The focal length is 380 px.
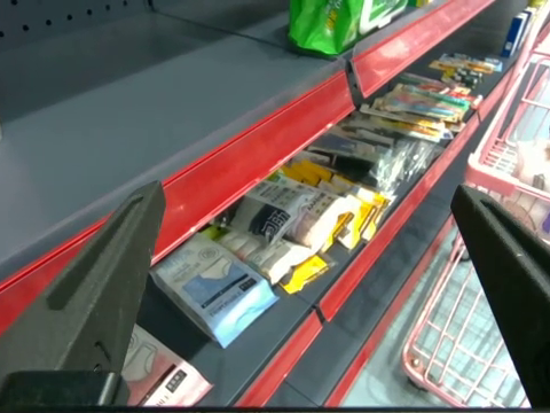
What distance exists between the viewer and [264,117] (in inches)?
11.69

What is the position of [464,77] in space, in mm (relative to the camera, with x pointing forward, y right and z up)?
(1238, 628, 427)

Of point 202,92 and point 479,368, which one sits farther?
point 479,368

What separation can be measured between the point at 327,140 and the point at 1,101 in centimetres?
69.8

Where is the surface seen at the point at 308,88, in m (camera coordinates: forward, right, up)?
(0.328, 0.029, 0.102)

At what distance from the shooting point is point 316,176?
830mm

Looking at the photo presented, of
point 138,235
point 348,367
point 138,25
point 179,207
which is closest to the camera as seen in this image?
point 138,235

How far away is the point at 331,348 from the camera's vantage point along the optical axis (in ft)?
3.304

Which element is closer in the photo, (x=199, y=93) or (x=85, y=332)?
(x=85, y=332)

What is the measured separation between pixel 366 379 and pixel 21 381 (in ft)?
3.639

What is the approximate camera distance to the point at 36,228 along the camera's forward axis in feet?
0.694

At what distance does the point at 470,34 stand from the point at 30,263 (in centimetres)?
170.8

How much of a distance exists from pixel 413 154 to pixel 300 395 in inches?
25.46

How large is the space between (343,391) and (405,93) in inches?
34.23

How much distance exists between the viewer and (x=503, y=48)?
4.371ft

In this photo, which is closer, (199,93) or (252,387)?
(199,93)

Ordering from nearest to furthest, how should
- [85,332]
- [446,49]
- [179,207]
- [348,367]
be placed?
1. [85,332]
2. [179,207]
3. [348,367]
4. [446,49]

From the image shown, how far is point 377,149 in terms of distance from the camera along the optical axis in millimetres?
881

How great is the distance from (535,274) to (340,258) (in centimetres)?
63.7

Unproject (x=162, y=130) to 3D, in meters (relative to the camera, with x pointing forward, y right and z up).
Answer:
(0.278, -0.083, 0.056)

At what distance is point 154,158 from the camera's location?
25.3 centimetres

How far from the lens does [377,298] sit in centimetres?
111.1

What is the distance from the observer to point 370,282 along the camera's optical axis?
3.766ft
